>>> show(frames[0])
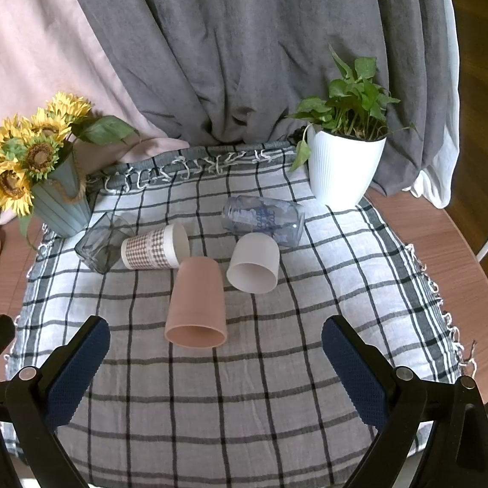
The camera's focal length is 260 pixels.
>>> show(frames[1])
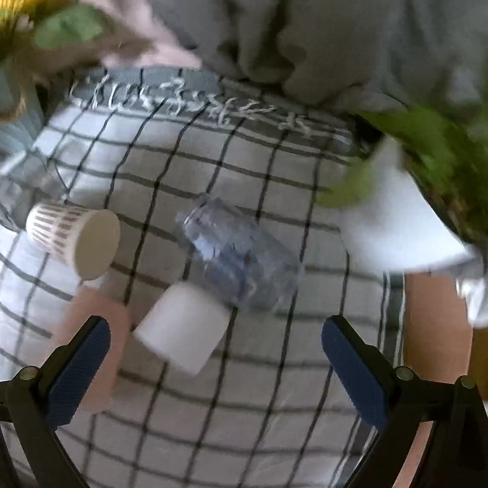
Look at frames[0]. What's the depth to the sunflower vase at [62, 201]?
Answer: Approx. 428 millimeters
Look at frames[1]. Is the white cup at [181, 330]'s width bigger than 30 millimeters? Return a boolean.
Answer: True
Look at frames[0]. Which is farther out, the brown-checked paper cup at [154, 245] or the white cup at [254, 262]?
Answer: The brown-checked paper cup
